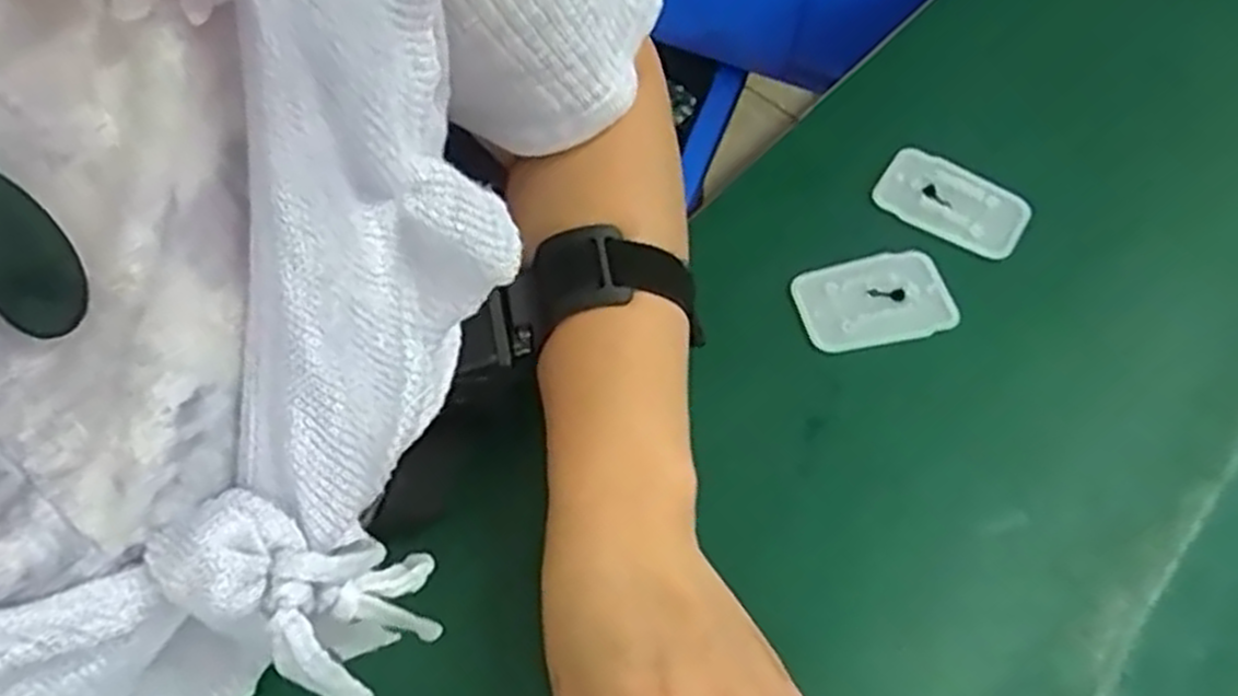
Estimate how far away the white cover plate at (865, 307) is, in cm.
39.6
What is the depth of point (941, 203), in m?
0.422
